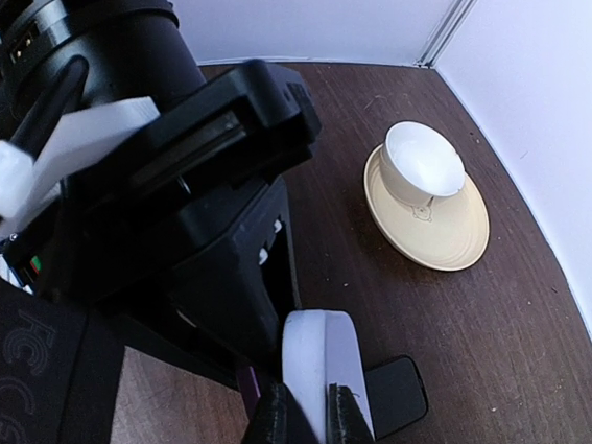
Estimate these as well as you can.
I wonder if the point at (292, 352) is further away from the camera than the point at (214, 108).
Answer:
Yes
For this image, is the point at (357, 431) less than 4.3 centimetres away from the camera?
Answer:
No
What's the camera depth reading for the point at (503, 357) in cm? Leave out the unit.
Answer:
39
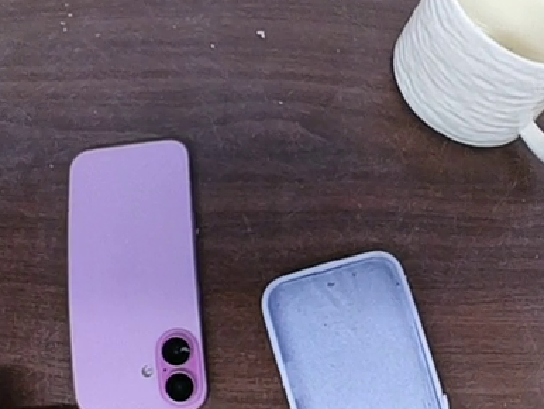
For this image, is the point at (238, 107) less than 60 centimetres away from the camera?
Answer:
Yes
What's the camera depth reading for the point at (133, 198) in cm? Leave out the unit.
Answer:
25
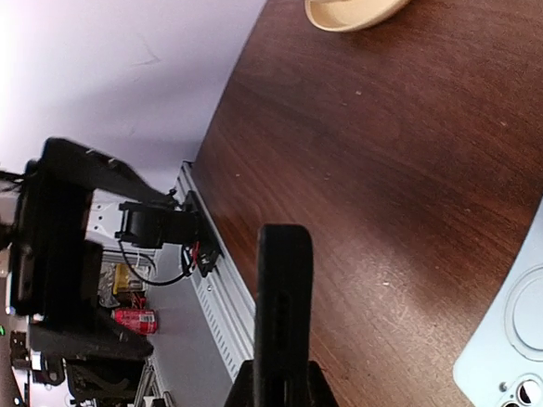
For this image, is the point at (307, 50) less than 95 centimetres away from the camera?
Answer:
Yes
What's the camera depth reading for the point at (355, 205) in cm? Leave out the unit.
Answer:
29
